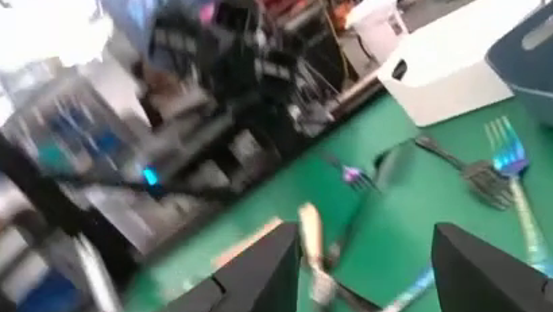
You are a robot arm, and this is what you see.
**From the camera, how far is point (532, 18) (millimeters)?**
384 millimeters

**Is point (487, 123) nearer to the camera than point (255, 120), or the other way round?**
Point (487, 123)

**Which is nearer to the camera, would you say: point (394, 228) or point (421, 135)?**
Point (394, 228)

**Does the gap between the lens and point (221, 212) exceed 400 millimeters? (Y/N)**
Y

